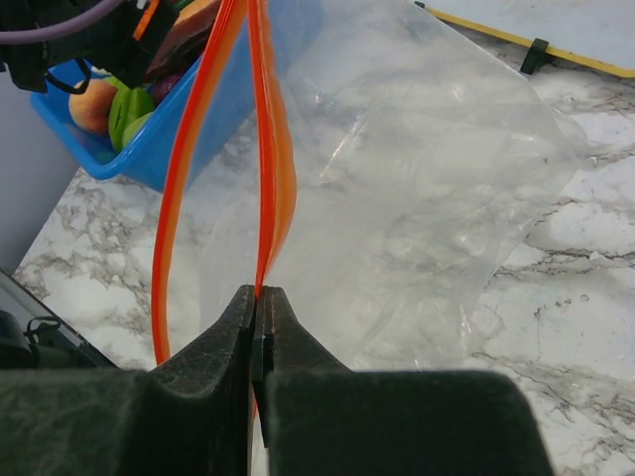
- So is the spot at pixel (488,148) further from the camera than 30 centimetres, would you say?
- Yes.
- So is the spot at pixel (586,384) further from the camera than 14 centimetres, would you say?
- Yes.
- So is the spot at pixel (398,339) further from the camera than 70 centimetres, would you say?
- No.
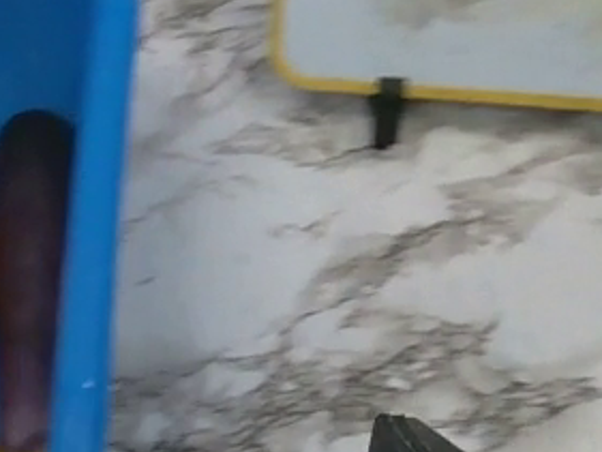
- So is the spot at pixel (388,108) further from the camera than 20 centimetres, would you say?
- Yes.
- So is the spot at pixel (11,309) further from the camera than 60 centimetres, would you say?
- No.
- So is the spot at pixel (5,198) further from the camera than 20 centimetres, would you say?
- Yes.
